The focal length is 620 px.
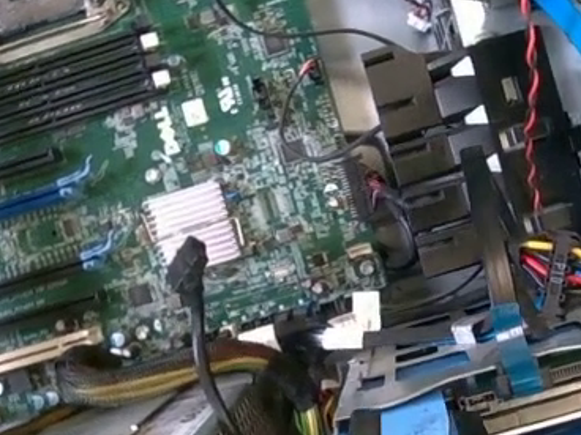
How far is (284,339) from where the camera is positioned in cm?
29.9

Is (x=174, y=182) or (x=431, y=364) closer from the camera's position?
(x=431, y=364)

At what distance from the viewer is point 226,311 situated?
358mm

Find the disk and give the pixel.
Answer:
[545, 383]

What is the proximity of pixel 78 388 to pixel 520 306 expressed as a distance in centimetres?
20.2

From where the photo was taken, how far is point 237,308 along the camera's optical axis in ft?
1.169

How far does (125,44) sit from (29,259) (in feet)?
0.439

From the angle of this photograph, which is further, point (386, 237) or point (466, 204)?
point (386, 237)

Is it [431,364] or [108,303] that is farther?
[108,303]

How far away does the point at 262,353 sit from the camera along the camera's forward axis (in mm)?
282

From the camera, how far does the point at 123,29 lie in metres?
0.363

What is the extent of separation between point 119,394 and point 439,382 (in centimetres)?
14.5

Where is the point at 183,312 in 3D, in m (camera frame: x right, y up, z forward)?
(-0.060, -0.055, 0.362)

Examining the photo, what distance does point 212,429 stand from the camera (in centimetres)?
26.3

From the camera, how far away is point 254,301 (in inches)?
13.97

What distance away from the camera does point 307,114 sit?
0.348 m

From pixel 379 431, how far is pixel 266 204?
22.9 cm

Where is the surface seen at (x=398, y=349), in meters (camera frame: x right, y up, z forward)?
(0.050, -0.061, 0.282)
